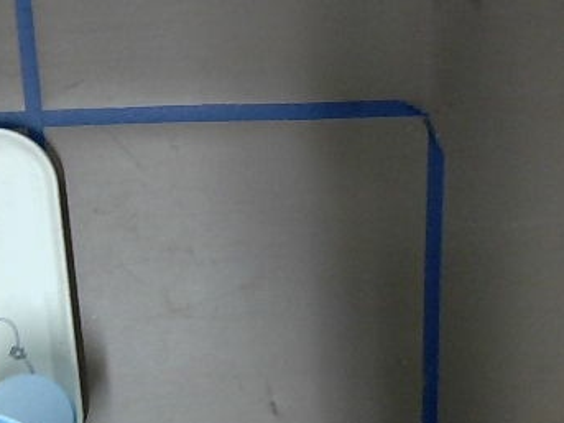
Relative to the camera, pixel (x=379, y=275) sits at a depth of 48.0 cm.
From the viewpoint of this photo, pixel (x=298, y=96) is 45.6 cm away.
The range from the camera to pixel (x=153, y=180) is 46.2 cm.
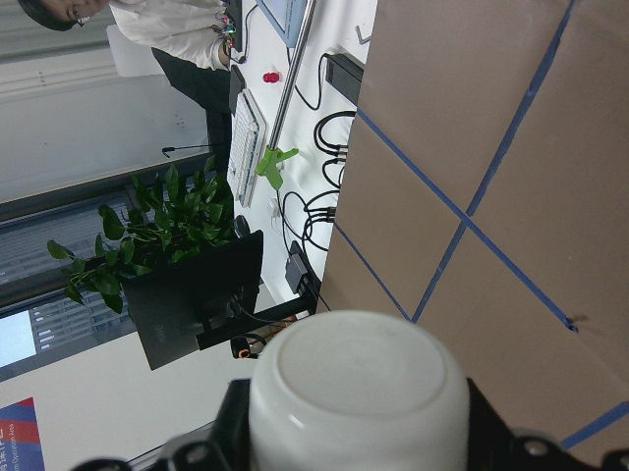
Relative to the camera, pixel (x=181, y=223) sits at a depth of 290.6 cm.
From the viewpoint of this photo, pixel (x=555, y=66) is 38.4 cm away.
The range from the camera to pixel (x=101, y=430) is 222.8 cm.
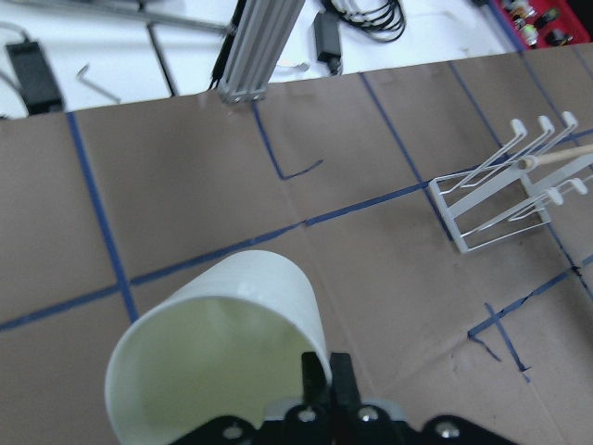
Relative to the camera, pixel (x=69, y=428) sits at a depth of 42.6 cm.
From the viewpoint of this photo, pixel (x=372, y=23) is 118.6 cm away.
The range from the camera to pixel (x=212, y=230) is 60.0 cm.
